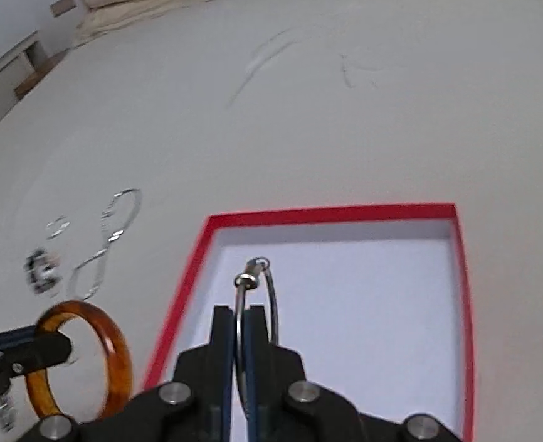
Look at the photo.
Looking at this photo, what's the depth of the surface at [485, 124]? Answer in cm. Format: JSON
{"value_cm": 35.1}
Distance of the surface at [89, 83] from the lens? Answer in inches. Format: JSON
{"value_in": 33.6}
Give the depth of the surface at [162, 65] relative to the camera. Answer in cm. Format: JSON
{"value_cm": 74.7}
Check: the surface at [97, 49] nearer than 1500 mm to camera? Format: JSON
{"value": true}
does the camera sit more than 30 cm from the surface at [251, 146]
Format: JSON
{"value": true}
